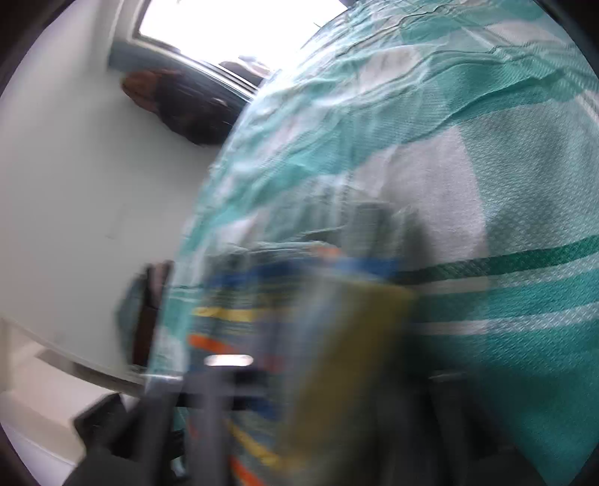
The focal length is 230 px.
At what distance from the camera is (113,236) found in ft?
4.72

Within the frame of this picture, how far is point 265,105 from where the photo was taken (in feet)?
1.70

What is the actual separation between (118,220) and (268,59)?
2.45 metres

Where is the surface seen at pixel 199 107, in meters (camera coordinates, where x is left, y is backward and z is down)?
(0.920, -1.617, -1.341)

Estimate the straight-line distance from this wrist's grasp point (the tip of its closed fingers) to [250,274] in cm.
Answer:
4.1

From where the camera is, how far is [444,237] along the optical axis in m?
0.07

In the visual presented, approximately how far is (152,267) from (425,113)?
6.222ft

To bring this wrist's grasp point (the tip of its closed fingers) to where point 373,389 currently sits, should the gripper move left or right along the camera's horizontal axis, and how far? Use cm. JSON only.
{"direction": "right", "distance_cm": 2.3}

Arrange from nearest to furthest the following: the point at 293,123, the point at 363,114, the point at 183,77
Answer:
the point at 363,114
the point at 293,123
the point at 183,77

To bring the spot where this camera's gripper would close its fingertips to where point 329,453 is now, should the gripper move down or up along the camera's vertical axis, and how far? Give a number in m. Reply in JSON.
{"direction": "down", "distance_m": 0.036}

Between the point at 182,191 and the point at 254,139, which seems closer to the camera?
the point at 254,139

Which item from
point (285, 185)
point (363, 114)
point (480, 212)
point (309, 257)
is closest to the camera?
point (480, 212)

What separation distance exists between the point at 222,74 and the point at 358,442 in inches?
111.70

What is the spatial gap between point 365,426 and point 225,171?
520mm

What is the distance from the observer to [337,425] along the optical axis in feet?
0.21

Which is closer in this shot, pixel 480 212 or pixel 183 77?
pixel 480 212

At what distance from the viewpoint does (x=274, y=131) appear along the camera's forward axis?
29.7 centimetres

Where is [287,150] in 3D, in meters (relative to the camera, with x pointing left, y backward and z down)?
(0.015, -0.219, -0.109)

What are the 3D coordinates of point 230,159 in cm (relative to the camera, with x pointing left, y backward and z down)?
(17.5, -51.3, -23.8)

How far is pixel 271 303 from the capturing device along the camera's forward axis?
0.11 meters

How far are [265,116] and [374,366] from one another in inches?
19.39

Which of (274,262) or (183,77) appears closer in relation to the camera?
(274,262)

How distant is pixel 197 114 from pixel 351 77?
6.906ft

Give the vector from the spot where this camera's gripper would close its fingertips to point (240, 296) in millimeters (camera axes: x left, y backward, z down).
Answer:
(39, -10, -12)

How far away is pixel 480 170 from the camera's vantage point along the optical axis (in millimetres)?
64

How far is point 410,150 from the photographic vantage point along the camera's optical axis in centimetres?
9.5

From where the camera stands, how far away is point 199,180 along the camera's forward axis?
1.98 meters
